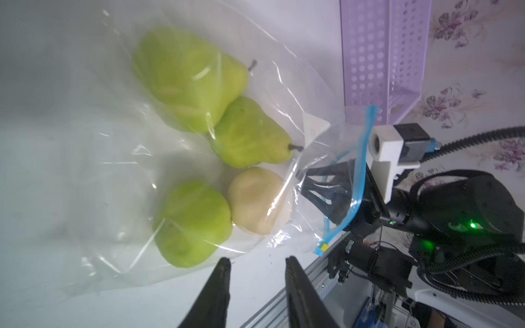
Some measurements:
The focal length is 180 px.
nearest to the jaws — the lilac basket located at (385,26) or the green pear located at (192,221)?
the green pear
